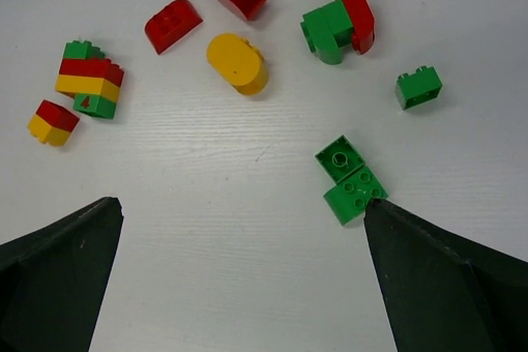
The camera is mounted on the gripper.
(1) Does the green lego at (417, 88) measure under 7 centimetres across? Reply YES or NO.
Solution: YES
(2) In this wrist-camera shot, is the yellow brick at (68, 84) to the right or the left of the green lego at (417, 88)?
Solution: left
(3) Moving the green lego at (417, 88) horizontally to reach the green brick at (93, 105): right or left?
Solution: left
